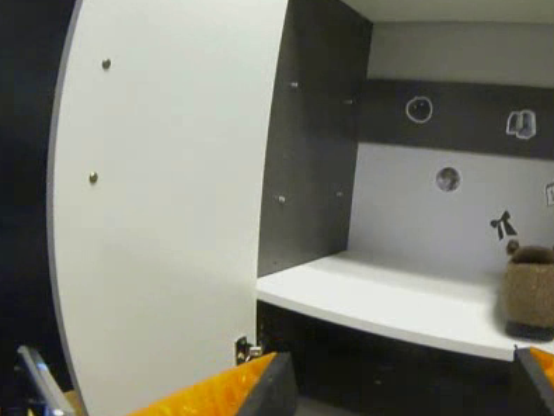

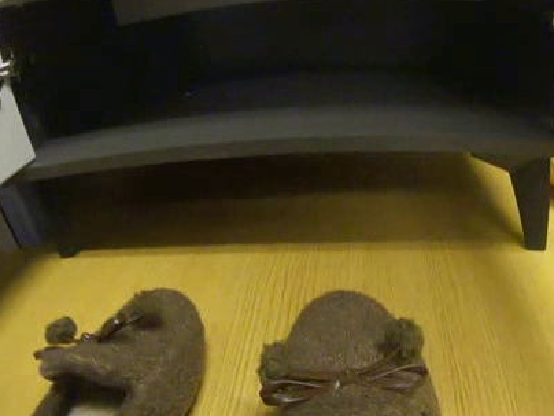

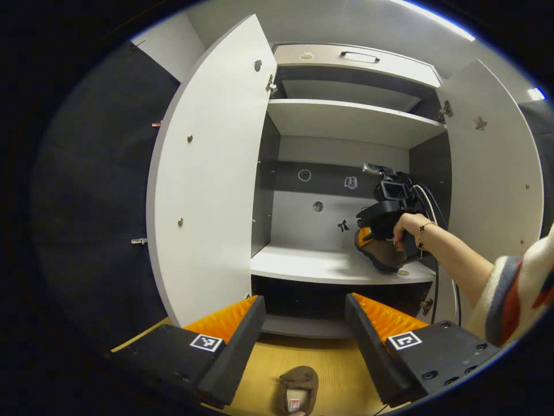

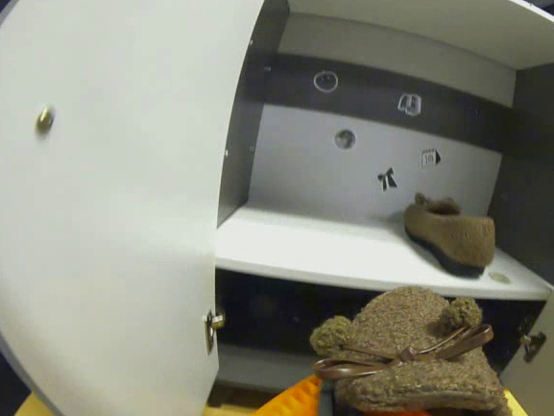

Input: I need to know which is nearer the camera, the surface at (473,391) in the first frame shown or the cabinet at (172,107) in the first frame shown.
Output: The cabinet at (172,107) in the first frame shown
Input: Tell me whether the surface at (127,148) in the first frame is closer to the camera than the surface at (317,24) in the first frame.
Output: Yep
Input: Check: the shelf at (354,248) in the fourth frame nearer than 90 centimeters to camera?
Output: Yep
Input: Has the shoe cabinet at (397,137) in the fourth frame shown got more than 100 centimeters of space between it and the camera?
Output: Nope
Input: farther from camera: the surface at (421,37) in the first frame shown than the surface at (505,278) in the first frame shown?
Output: Yep
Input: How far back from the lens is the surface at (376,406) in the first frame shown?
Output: 53.1 centimeters
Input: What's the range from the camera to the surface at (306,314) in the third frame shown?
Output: 45.9 centimeters
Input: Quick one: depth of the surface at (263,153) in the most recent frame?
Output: 57.8 centimeters
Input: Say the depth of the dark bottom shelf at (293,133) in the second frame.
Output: 30.8 centimeters
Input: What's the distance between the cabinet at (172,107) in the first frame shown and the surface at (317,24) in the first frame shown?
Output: 29.3 centimeters
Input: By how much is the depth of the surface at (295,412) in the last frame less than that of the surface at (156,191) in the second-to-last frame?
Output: 5.4 centimeters
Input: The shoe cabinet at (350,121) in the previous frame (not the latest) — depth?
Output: 43.5 centimeters
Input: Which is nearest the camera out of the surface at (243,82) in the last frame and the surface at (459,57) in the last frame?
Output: The surface at (243,82) in the last frame
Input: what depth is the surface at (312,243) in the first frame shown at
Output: 66.2 centimeters
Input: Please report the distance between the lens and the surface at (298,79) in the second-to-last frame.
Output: 45.6 centimeters
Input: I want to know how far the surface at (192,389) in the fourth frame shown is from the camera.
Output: 27.4 centimeters
